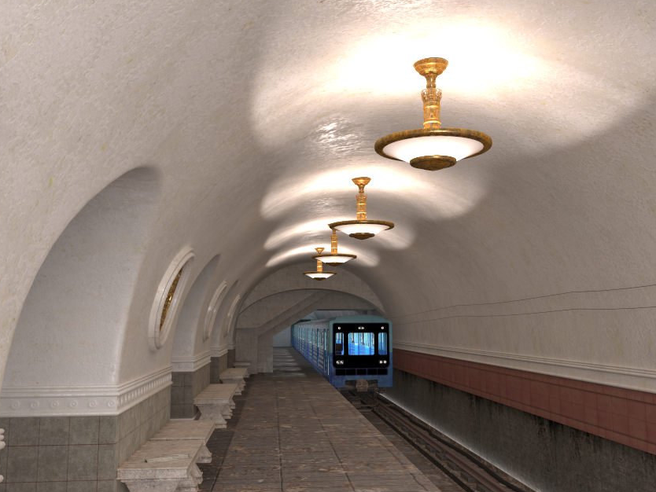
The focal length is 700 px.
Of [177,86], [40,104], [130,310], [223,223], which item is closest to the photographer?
[40,104]

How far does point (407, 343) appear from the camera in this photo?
858 inches

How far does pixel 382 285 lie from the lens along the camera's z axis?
74.2ft

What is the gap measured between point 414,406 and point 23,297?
18.7 m

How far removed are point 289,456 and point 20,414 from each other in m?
4.23

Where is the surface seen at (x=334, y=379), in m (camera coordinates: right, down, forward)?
(0.23, 4.44, 23.33)

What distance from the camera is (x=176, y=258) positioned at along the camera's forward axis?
756cm

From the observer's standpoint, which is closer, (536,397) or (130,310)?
(130,310)

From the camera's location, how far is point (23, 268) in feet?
11.4

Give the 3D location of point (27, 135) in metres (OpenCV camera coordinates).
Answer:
(-1.25, -0.46, 2.93)

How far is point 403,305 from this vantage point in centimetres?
2132

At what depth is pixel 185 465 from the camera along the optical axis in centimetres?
629

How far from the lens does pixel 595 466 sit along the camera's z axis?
939cm

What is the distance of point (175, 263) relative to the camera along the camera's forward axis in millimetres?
7505

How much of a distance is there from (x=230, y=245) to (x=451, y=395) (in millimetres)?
8077

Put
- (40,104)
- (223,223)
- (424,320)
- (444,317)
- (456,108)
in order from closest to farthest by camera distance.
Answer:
1. (40,104)
2. (456,108)
3. (223,223)
4. (444,317)
5. (424,320)

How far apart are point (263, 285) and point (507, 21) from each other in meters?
20.3

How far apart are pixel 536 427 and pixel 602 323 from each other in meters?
3.32

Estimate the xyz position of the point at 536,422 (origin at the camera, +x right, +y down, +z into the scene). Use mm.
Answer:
(3433, 2900, 11463)

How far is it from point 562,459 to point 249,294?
15709mm

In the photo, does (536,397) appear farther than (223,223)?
Yes

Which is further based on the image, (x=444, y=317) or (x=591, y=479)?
(x=444, y=317)

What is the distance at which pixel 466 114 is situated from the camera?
733cm
